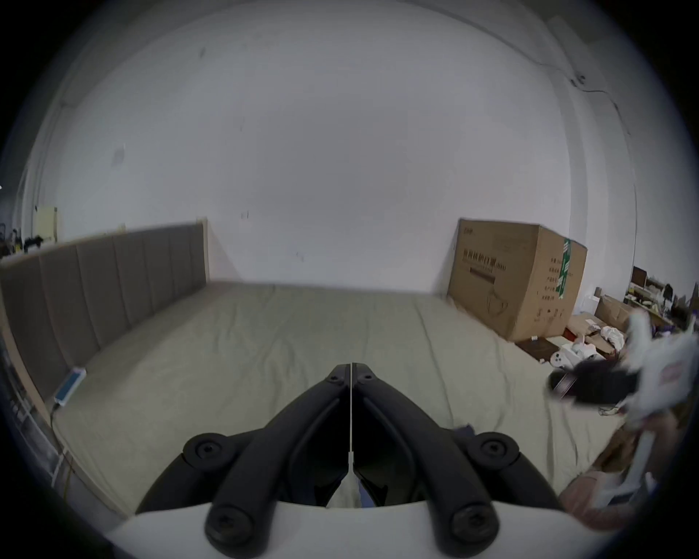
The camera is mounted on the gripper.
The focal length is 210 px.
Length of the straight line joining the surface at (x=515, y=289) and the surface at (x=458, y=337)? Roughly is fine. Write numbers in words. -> three hundred twenty-four millimetres
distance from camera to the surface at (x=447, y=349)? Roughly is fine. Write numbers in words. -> six hundred twenty-two millimetres
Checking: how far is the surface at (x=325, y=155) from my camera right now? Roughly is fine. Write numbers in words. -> nine hundred eighty millimetres
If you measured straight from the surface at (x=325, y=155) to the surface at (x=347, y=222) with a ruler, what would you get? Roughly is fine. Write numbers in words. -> three hundred ninety-six millimetres
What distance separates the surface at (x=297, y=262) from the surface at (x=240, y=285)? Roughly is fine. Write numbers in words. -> three hundred fifty-two millimetres
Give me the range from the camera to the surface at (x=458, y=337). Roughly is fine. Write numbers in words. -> seven hundred five millimetres
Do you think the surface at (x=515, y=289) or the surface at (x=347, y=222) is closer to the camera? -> the surface at (x=515, y=289)
